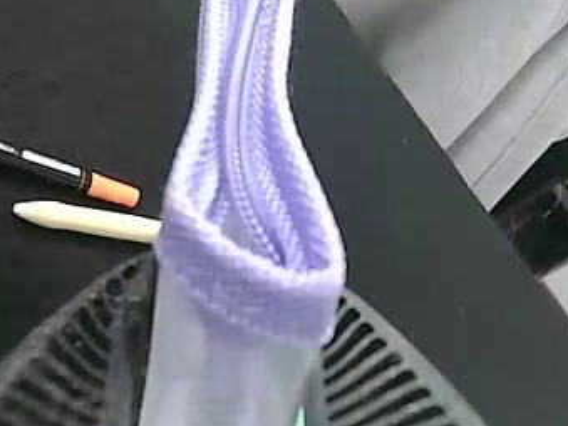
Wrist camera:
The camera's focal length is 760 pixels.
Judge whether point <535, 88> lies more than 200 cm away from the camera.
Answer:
No.
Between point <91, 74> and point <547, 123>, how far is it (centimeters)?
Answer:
The distance is about 49.0 cm.
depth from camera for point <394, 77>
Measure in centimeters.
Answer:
Approximately 74.3 cm.
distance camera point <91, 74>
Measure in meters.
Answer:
Roughly 0.405 m.
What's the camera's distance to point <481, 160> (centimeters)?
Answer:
Close to 74.2 cm.
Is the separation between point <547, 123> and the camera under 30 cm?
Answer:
No.
